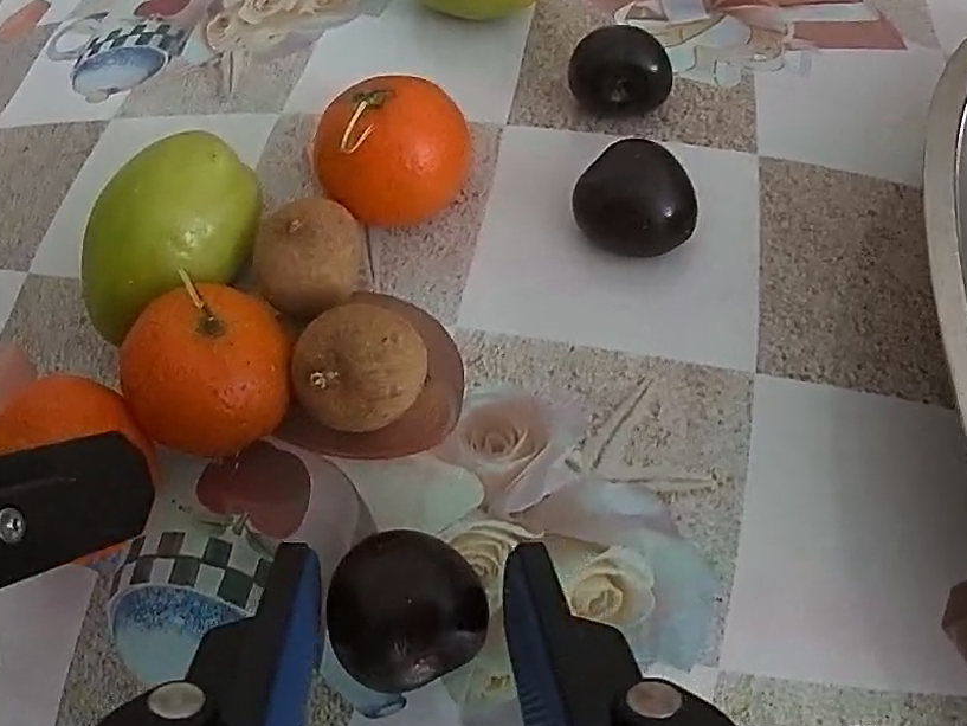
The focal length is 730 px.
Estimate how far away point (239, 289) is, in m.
0.16
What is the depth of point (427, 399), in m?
0.15
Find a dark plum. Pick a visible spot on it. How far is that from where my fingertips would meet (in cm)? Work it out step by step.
Where the fingertips would meet: pixel (409, 578), depth ≈ 12.9 cm
Dark plum: pixel (405, 610), depth ≈ 11.5 cm
Ahead = object depth - fingertip depth = 11.5 - 12.9 = -1.4 cm
Right of the fingertips ≈ -0.1 cm
Down from the fingertips ≈ 0.1 cm
Total distance = √(ahead² + right² + down²) = √((-1.4)² + (-0.1)² + 0.1²) = 1.4 cm
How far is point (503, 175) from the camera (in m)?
0.17
